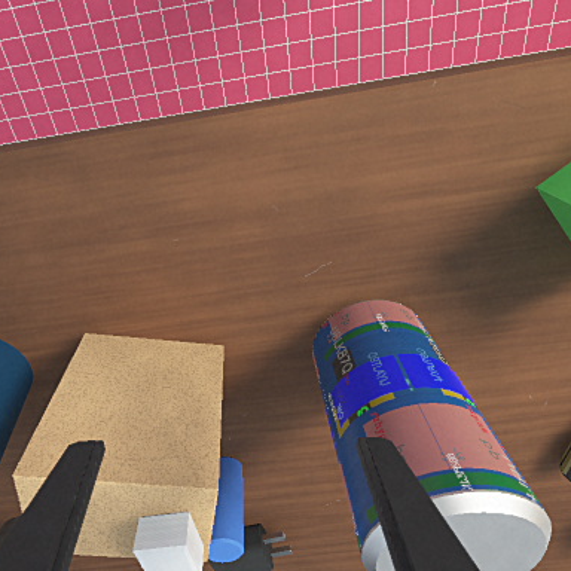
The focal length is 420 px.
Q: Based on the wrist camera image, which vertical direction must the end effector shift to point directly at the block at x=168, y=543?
down
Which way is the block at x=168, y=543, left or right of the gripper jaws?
left
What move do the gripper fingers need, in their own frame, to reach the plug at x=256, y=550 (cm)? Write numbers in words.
two centimetres to the right, then twenty-four centimetres down, then ten centimetres forward
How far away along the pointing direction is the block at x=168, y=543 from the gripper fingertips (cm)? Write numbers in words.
one centimetre
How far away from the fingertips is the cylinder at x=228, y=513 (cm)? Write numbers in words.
eighteen centimetres
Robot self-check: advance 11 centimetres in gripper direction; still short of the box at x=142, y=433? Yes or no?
no
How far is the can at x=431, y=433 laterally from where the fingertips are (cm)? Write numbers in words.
seven centimetres to the right
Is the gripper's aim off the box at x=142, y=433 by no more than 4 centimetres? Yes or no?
no
